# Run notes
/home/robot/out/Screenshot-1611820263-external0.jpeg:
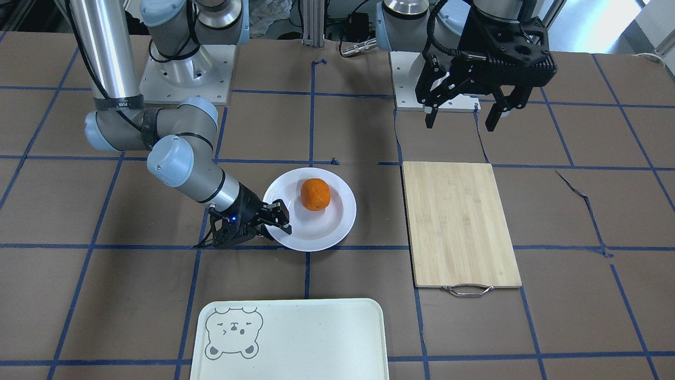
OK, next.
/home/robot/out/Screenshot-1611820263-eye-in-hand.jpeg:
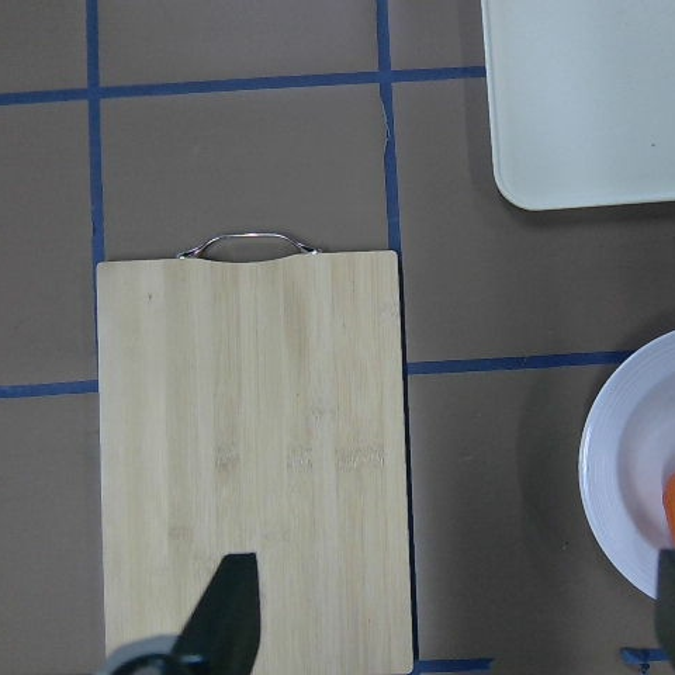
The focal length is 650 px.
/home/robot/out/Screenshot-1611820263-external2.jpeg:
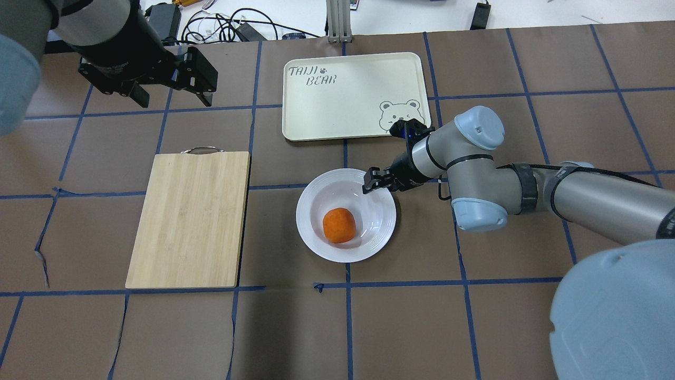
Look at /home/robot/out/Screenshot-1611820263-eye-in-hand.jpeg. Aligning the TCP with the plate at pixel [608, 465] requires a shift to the right.
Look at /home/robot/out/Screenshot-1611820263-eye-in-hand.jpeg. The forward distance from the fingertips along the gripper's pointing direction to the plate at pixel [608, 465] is 34 cm.
